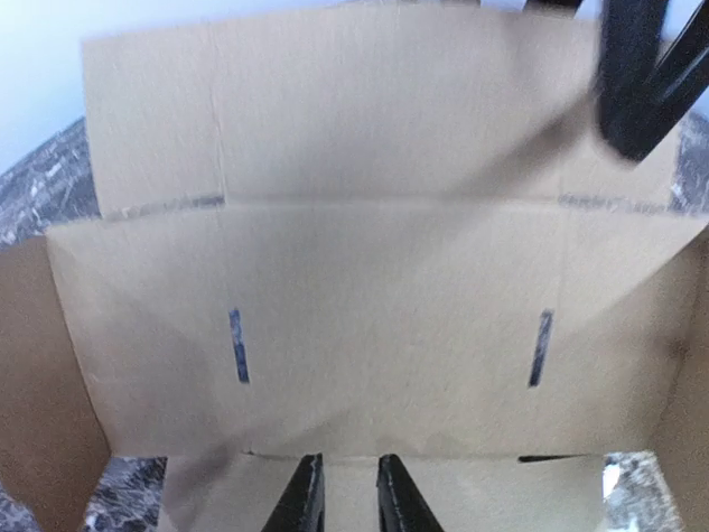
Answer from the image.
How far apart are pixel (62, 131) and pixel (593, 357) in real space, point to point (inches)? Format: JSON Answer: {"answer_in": 19.5}
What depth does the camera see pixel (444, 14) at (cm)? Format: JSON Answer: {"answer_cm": 8.9}
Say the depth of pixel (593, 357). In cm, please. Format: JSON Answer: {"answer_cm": 11.7}
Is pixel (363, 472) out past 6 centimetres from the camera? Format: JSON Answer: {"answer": true}
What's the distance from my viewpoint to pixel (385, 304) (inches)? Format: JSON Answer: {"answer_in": 4.7}
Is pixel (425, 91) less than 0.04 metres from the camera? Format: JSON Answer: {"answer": false}
